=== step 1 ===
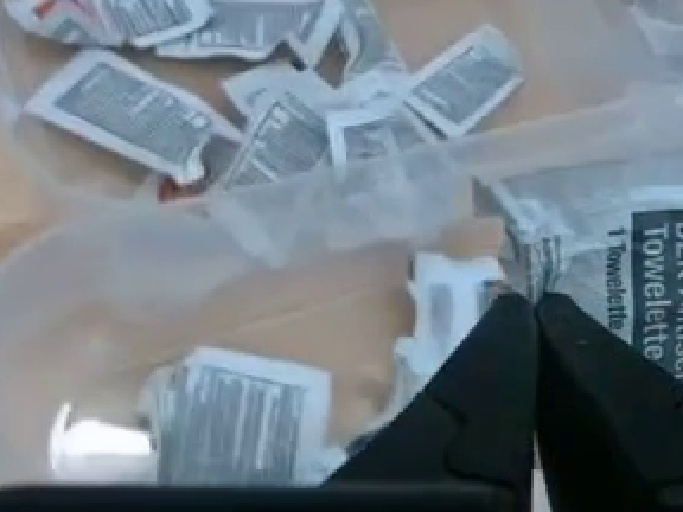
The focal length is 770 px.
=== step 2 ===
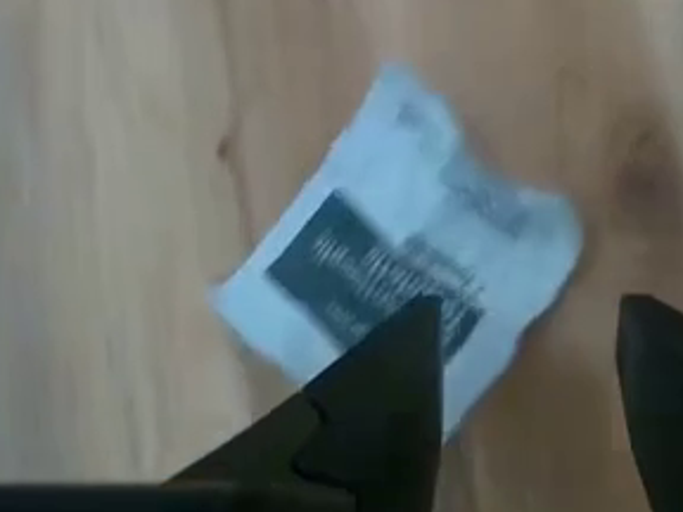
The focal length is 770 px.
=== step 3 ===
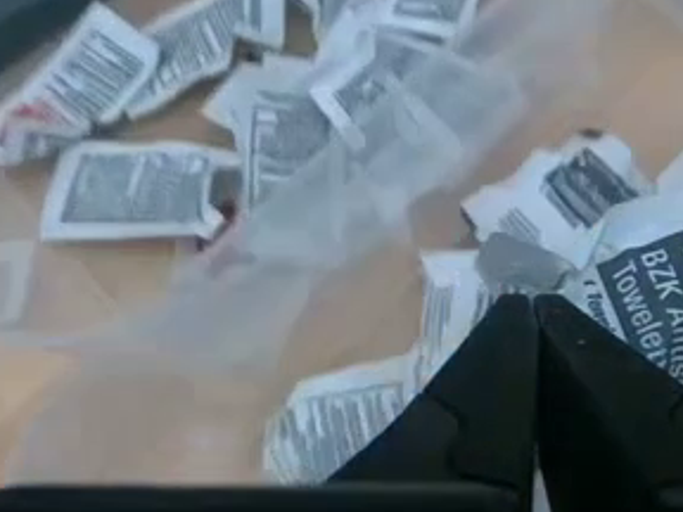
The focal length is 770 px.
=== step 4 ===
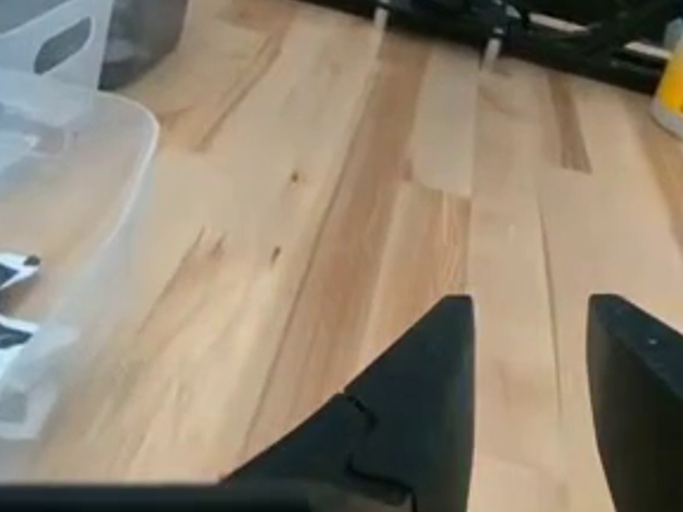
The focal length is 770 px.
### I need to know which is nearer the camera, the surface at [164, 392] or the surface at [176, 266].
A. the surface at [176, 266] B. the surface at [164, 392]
B. the surface at [164, 392]

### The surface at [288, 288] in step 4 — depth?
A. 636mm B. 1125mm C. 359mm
C. 359mm

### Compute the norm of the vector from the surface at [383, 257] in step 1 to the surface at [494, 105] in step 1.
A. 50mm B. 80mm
B. 80mm

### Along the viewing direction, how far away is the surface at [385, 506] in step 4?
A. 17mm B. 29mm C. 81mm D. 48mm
D. 48mm

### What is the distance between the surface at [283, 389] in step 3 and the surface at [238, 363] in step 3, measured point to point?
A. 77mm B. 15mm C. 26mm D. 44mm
B. 15mm

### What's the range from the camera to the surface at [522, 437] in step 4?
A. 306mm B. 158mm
A. 306mm

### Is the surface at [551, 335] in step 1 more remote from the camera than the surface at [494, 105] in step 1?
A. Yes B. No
B. No

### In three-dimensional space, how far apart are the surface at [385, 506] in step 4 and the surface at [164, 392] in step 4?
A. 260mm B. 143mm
A. 260mm

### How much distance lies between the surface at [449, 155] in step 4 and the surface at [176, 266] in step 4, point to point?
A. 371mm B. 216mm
B. 216mm

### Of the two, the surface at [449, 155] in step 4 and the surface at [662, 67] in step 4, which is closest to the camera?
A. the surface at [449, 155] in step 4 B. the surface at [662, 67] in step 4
A. the surface at [449, 155] in step 4

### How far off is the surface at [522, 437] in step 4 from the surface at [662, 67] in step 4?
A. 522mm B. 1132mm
A. 522mm

